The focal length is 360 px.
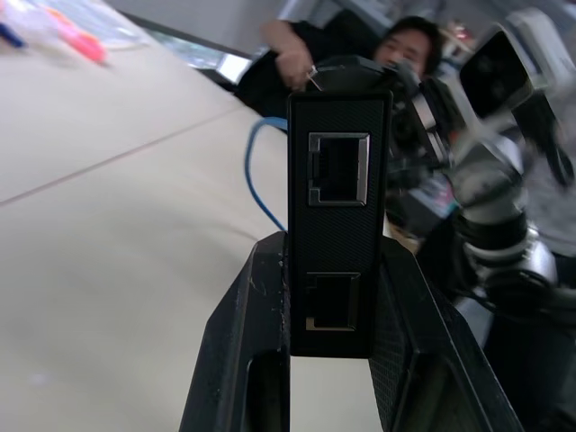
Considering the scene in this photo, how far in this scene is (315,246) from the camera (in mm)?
78

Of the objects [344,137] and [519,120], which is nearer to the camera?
[344,137]

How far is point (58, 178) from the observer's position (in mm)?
260

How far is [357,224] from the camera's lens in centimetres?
7.7

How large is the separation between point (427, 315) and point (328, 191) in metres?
0.032

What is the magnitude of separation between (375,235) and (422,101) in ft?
0.543

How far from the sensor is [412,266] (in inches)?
3.03

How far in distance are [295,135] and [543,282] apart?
13.55 inches

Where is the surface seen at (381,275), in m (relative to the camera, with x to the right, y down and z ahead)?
(0.020, 0.013, 0.077)

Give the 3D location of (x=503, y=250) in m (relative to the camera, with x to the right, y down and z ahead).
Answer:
(0.192, 0.030, 0.313)

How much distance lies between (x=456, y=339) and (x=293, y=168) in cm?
4.6

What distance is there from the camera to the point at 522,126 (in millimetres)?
201

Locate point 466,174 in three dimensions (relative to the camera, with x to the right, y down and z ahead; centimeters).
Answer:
(13.3, -3.2, 26.2)

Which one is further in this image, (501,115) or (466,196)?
(466,196)

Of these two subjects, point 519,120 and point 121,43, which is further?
point 121,43

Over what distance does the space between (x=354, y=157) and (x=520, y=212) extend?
0.280 meters

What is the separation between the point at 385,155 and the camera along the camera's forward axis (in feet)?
0.251

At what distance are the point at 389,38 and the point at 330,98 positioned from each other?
0.995 meters

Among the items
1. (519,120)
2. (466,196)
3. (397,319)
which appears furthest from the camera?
(466,196)

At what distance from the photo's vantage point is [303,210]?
7.8 centimetres

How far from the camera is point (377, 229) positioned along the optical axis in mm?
77

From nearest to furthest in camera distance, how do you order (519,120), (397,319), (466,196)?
(397,319), (519,120), (466,196)

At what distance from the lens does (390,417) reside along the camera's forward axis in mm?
67
